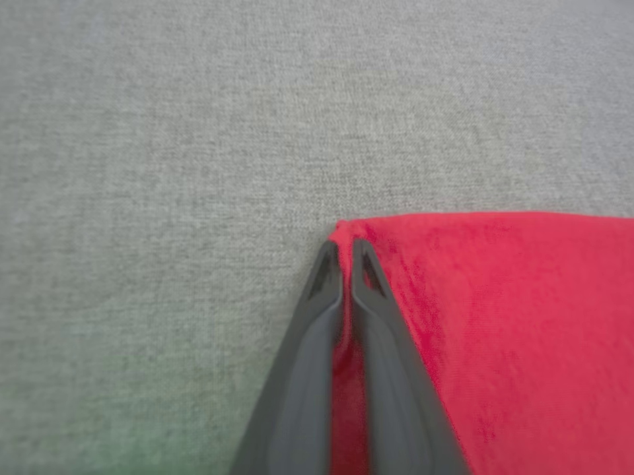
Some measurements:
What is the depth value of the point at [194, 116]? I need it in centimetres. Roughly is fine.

Approximately 11 centimeters.

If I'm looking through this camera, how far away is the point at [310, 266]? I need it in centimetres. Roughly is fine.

Approximately 9 centimeters.

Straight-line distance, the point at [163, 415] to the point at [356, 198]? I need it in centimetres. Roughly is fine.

Approximately 8 centimeters.

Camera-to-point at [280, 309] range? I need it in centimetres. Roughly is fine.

Approximately 9 centimeters.

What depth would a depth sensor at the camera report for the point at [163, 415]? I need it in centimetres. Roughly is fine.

Approximately 8 centimeters.

